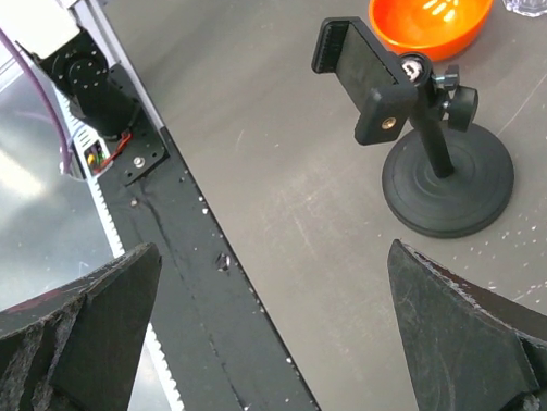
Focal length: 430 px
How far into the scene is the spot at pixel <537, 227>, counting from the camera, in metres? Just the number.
0.344

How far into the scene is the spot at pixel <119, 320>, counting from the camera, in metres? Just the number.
0.113

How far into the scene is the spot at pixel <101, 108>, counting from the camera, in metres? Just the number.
0.511

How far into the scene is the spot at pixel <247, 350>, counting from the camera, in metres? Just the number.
0.409

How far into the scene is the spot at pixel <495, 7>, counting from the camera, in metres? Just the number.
0.420

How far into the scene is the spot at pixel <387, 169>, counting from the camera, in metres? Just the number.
0.404

